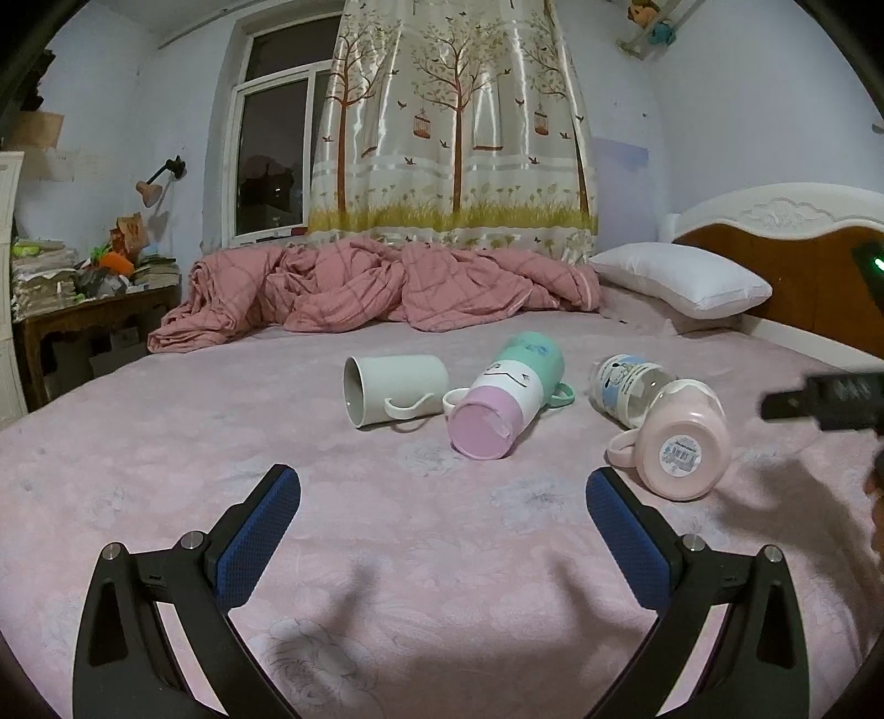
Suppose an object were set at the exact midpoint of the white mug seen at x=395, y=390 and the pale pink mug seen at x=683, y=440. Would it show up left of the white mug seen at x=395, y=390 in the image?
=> no
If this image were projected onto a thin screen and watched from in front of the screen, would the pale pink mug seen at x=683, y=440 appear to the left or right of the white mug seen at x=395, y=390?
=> right
